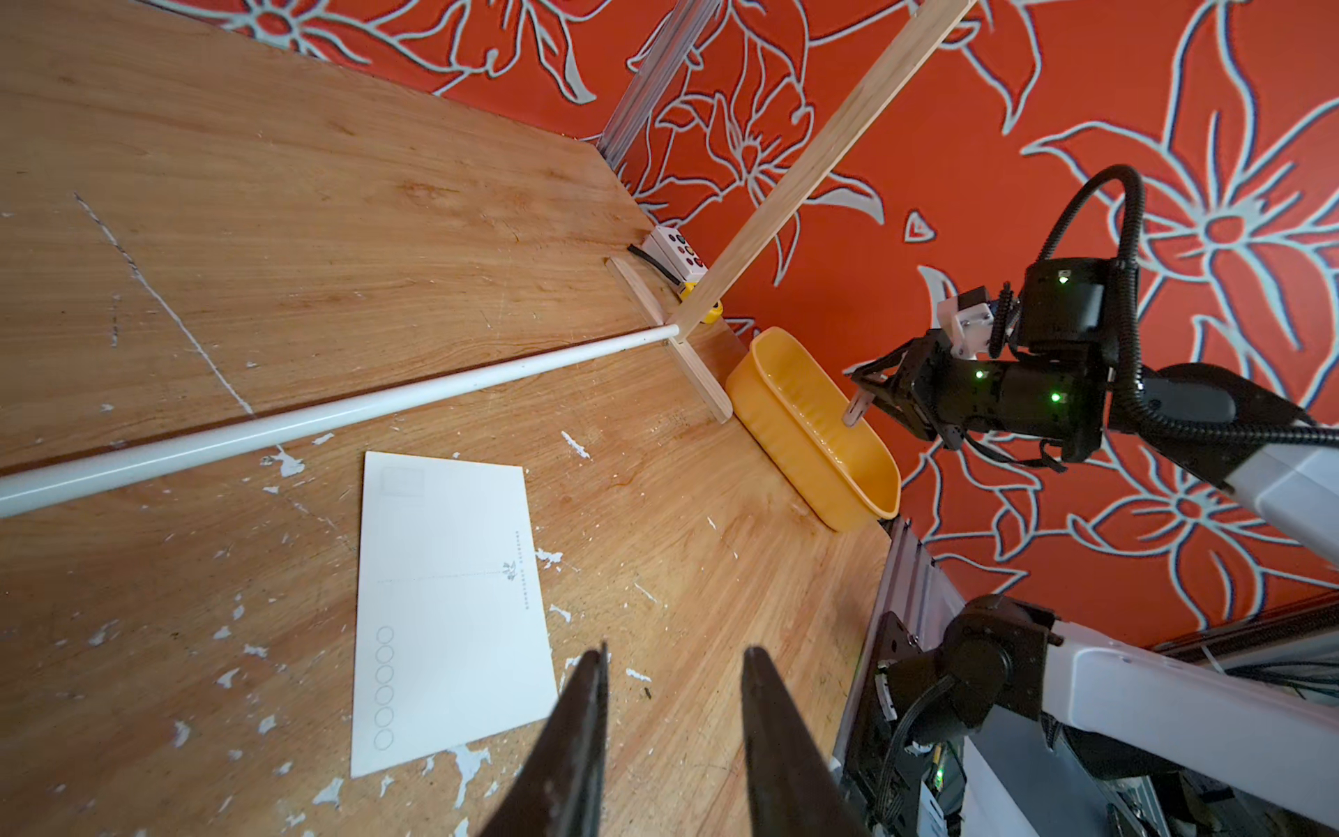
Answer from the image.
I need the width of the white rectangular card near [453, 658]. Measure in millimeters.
94
